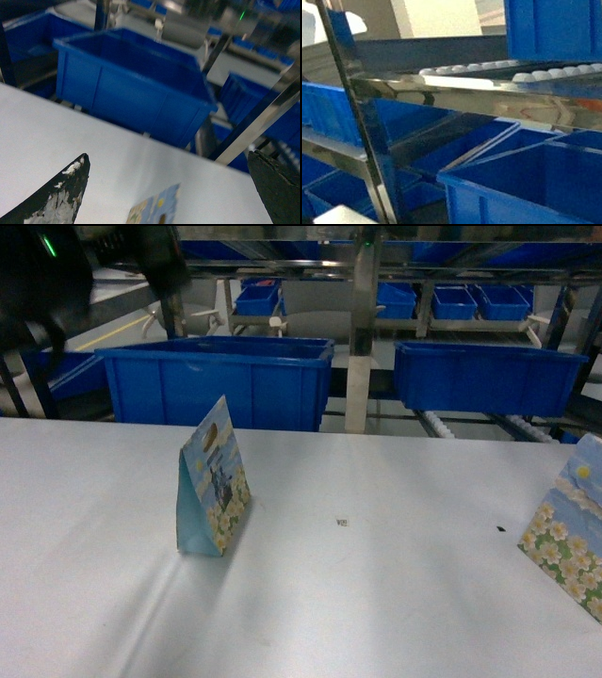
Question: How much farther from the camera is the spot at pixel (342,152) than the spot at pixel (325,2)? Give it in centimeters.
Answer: 26.0 cm.

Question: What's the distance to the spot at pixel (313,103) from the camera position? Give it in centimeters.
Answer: 128.8 cm.

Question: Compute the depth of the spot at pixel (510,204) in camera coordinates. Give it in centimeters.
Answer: 79.2 cm.

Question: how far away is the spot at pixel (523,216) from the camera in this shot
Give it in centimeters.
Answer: 77.1 cm.

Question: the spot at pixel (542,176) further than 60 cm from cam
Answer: Yes.

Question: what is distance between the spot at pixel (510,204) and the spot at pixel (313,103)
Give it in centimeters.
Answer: 70.8 cm.

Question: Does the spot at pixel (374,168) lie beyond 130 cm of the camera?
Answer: No.

